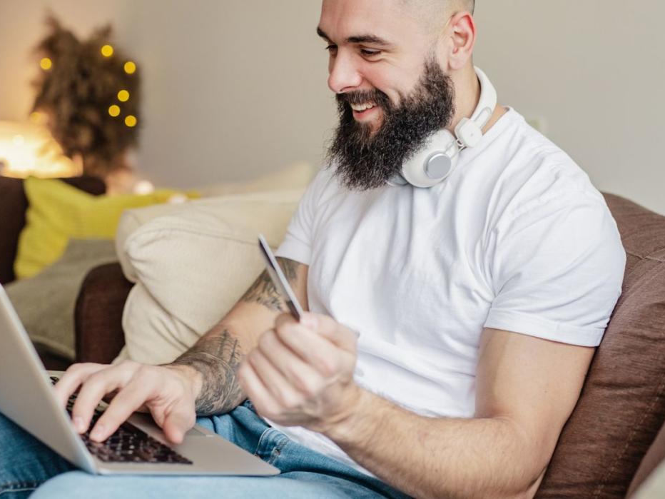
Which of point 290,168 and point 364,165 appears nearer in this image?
point 364,165

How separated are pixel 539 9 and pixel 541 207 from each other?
3.11 feet

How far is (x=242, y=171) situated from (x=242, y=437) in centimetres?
176

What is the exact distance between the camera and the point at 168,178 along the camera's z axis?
11.2 ft

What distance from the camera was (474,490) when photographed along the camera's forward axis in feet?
3.30

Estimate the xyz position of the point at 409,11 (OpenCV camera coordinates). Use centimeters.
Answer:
(11, -33, 128)

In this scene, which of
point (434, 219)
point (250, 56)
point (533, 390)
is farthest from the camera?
point (250, 56)

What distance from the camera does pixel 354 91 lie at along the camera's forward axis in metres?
1.33

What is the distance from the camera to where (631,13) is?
1743 mm

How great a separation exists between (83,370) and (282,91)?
176 cm

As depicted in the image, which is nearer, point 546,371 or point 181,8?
point 546,371

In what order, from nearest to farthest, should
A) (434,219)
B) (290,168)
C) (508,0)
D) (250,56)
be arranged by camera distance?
1. (434,219)
2. (508,0)
3. (290,168)
4. (250,56)

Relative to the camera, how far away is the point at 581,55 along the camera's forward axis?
6.09 ft

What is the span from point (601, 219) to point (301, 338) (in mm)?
499

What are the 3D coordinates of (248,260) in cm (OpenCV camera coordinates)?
(-15, 2, 168)

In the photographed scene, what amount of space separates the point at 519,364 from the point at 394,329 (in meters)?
0.22

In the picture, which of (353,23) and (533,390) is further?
(353,23)

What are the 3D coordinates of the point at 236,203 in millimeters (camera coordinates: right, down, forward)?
(-187, -89, 1812)

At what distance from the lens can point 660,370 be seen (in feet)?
3.33

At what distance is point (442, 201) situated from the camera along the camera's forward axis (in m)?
1.26

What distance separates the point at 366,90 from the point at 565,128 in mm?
722

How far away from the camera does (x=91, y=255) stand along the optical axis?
2.33 meters

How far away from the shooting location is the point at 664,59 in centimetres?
169
